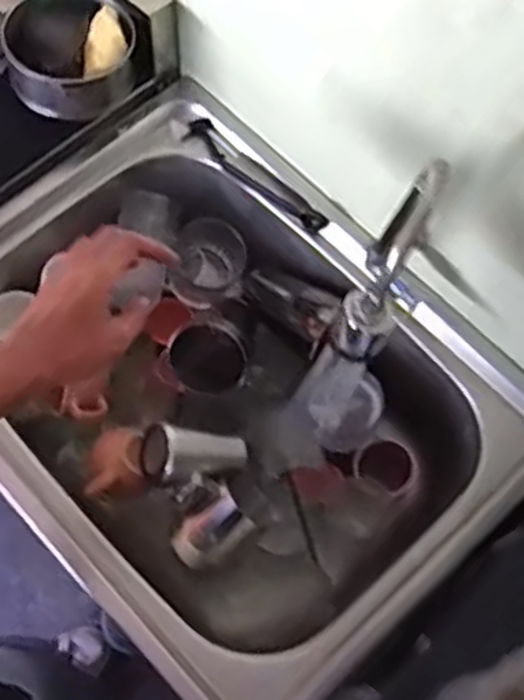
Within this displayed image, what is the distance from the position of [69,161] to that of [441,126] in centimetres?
42.7

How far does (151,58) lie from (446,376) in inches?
19.33

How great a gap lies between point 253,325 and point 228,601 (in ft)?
1.116

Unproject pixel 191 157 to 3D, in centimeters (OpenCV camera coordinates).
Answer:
(-8.4, -22.6, 92.4)

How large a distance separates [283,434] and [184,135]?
0.378 meters

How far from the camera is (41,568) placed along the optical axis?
1455 mm

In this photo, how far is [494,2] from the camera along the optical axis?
22.48 inches

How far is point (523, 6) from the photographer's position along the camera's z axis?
55.2cm

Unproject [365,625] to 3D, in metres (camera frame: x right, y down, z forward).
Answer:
(0.098, 0.259, 0.705)

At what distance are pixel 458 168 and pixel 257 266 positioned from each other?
321 mm

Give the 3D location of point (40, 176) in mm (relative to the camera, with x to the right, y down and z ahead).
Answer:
(-255, -198, 888)

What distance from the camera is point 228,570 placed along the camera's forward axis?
84.4cm

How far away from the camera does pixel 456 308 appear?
780 millimetres

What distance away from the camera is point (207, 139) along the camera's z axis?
0.933 metres

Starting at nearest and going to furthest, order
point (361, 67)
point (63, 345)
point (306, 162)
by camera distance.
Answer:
1. point (63, 345)
2. point (361, 67)
3. point (306, 162)

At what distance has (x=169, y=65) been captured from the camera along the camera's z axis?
92.9 centimetres

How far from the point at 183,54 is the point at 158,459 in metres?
0.474

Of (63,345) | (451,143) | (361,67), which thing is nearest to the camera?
(63,345)

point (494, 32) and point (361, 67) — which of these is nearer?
point (494, 32)

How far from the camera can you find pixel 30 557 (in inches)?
57.52

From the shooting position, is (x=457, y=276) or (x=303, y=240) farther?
(x=303, y=240)

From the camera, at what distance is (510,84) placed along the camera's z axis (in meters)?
0.602
